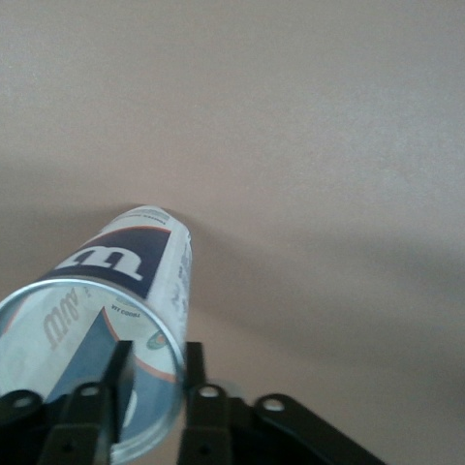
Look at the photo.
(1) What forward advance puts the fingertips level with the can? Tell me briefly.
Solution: Looks like 19mm.
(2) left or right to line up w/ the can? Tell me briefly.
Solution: Left, no doubt.
